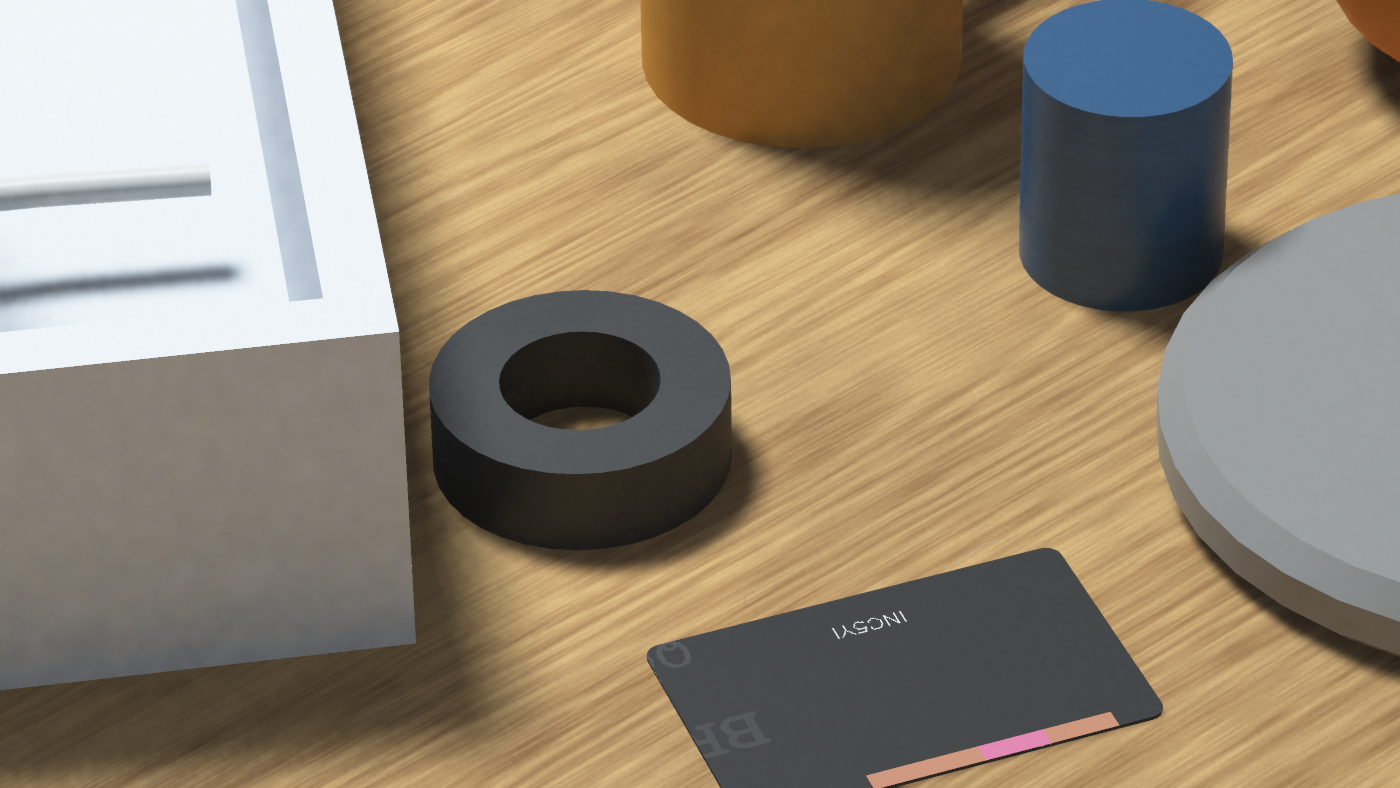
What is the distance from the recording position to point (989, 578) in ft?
3.82

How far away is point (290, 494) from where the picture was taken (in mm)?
1127

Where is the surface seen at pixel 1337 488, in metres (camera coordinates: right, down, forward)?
(0.123, 0.018, 1.159)

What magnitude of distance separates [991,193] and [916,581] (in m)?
0.13

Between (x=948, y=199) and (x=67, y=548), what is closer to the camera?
(x=67, y=548)

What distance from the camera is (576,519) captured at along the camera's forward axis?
117.1cm

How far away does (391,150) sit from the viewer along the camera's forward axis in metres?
1.28

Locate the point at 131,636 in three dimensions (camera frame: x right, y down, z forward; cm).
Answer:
(-10.8, 4.6, 114.1)

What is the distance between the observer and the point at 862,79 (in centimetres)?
127.4

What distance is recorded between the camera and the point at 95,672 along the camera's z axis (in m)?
1.15

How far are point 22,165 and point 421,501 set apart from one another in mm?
143

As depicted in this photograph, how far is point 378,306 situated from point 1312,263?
0.691ft

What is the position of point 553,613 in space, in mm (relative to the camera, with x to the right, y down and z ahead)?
(-28, 42, 1160)

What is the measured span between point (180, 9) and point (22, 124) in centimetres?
5.3

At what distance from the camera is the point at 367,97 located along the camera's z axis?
129.9cm

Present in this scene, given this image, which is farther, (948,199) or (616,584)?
(948,199)

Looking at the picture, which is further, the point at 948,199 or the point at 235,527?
the point at 948,199

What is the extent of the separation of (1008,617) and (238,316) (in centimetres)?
16.2

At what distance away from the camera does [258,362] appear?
110.7 centimetres

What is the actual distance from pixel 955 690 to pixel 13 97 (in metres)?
0.28

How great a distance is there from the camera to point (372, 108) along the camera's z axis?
1296mm
